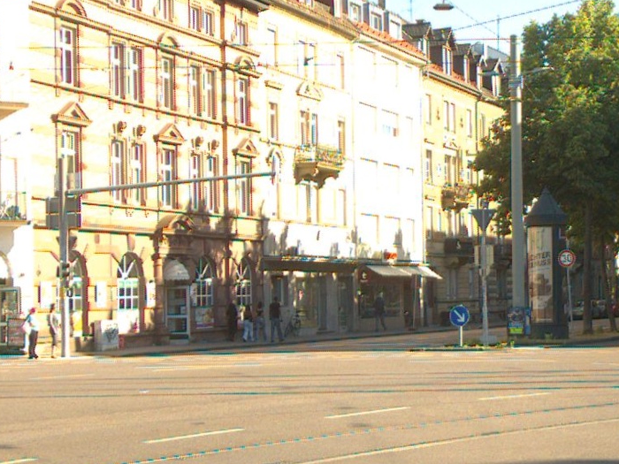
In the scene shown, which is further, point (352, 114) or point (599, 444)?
point (352, 114)

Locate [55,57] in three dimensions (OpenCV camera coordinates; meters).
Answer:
(-8.90, -5.82, 50.92)

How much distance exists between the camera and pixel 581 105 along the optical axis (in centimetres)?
5363

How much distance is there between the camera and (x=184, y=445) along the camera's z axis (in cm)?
1428

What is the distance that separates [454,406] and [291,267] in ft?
165

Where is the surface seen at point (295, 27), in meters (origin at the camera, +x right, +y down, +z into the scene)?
(-0.66, -9.47, 69.79)

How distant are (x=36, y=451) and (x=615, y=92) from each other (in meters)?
46.6

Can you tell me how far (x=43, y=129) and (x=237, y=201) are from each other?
14746 mm

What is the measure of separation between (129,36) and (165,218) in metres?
7.05

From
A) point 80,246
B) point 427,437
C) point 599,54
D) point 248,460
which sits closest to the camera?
point 248,460

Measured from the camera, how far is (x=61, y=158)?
167 ft

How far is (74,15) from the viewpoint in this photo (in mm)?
51706

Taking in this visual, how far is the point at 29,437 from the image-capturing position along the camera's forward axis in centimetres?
1529

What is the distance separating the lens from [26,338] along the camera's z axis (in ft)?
158

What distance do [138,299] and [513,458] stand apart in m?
45.1

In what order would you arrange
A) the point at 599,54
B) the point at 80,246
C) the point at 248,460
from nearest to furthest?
the point at 248,460 < the point at 80,246 < the point at 599,54

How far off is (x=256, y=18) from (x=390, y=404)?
4885 cm

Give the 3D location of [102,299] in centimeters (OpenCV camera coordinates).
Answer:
(-761, 236, 5288)

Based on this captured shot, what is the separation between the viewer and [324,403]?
18.8m

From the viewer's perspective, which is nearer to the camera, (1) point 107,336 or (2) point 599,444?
(2) point 599,444

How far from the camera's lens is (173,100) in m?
59.2

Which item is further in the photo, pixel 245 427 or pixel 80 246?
pixel 80 246

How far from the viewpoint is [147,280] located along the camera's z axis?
5642 centimetres
